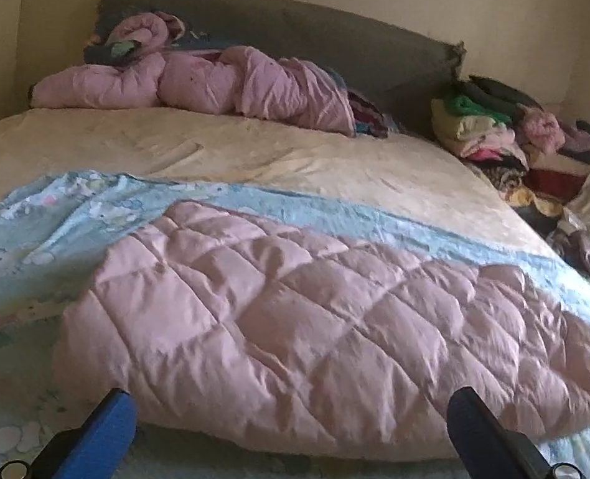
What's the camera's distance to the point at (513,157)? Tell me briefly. About 165 cm.
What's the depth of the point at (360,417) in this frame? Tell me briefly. 23 cm from the camera.
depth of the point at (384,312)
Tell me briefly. I'd say 30 cm.
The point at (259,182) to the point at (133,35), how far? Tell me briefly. I get 113 cm.
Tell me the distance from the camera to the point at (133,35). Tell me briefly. It's 137 cm away.
